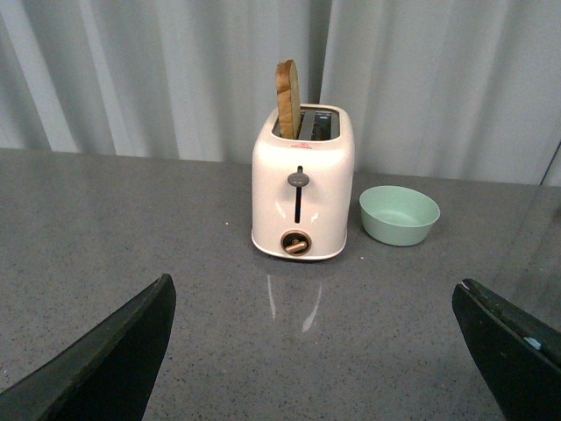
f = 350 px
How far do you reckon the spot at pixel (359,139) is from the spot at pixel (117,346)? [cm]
69.9 cm.
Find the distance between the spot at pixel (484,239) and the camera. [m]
0.537 m.
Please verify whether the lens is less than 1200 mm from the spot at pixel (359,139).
Yep.
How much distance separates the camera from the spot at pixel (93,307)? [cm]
40.7 cm.
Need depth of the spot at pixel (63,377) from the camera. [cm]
6.2 cm.
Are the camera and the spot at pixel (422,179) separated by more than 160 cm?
Nope.
